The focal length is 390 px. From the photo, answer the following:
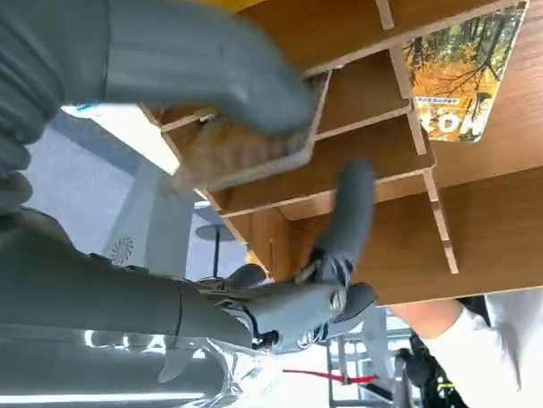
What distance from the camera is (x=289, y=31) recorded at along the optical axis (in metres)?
0.149

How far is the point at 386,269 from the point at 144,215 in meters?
1.241

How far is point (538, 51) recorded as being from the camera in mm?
161

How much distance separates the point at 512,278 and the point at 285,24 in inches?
6.28

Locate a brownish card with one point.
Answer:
[259,155]

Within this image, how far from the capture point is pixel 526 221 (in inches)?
7.56

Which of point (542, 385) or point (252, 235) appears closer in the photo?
point (252, 235)

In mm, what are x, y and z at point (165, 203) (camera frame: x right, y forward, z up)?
(-379, 1420, 2)

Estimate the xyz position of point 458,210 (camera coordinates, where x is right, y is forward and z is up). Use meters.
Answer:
(0.104, 0.210, -0.004)

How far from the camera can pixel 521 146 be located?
193mm

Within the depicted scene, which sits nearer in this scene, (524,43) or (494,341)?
(524,43)

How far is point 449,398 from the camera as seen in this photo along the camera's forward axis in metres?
1.680

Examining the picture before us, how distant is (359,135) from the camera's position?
0.175 m

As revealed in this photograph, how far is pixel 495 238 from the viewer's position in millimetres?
196

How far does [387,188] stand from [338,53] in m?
0.112

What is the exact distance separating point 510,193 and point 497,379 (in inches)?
25.20

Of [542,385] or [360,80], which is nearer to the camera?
[360,80]

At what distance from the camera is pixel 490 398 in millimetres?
682
